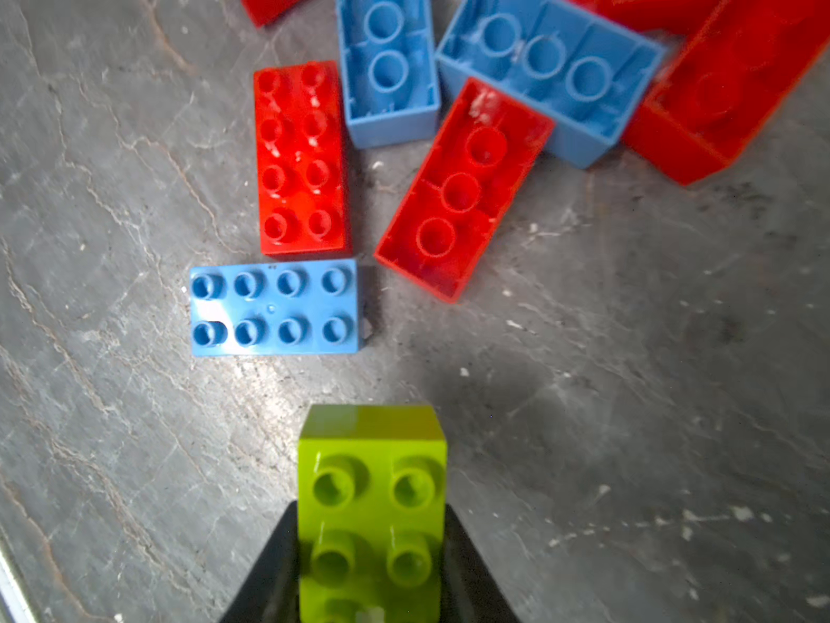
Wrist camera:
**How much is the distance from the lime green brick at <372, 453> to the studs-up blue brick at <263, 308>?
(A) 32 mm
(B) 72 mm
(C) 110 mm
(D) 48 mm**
B

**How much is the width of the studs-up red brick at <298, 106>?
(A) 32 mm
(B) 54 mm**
A

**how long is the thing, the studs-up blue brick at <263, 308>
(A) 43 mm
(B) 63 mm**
B

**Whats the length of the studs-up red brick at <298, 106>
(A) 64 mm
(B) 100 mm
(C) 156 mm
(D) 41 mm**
A

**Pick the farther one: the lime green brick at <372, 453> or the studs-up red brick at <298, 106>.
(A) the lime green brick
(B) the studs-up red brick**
B

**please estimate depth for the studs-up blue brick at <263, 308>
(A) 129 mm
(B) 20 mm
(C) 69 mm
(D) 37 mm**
A

